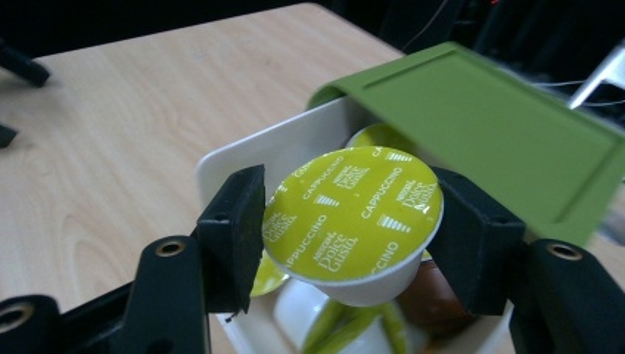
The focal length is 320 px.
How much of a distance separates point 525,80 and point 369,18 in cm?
94.3

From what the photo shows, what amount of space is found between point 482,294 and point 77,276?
25.1 cm

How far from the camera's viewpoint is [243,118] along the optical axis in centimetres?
35.1

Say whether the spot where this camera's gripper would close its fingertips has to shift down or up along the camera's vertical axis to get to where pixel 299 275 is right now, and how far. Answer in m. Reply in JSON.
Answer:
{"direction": "down", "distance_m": 0.017}

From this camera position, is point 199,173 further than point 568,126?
No

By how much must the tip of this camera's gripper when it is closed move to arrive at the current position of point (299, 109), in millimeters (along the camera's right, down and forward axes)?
(-23, -85, 264)

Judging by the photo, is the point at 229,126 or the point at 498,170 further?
the point at 229,126

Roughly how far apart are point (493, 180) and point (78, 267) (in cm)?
26.6

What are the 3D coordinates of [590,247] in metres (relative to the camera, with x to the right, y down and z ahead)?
(0.255, 0.065, 0.292)

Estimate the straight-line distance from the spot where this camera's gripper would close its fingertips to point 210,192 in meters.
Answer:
0.085

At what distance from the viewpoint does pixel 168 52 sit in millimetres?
422

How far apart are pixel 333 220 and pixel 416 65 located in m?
0.172

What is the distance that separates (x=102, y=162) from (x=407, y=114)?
26.7 cm

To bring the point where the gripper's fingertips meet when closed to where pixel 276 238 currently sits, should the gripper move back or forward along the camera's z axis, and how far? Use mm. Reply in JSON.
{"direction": "back", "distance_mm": 26}

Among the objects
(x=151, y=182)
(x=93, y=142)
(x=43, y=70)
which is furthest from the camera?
(x=43, y=70)

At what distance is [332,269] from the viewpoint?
7.4cm

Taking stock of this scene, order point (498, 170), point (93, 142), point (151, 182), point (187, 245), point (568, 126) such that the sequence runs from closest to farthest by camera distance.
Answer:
point (187, 245) < point (498, 170) < point (568, 126) < point (151, 182) < point (93, 142)

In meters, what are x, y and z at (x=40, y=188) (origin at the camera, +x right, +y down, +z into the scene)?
(-0.225, 0.009, 0.263)

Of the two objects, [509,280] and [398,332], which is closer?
[509,280]

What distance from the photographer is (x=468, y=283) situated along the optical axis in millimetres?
74

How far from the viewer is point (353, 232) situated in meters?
0.078

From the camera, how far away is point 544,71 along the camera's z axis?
1.759 meters

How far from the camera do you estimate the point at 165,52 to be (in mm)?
421

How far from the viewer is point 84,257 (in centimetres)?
22.8

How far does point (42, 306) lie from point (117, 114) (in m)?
0.330

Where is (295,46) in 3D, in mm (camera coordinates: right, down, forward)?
(-25, -195, 480)

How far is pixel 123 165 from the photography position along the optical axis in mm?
287
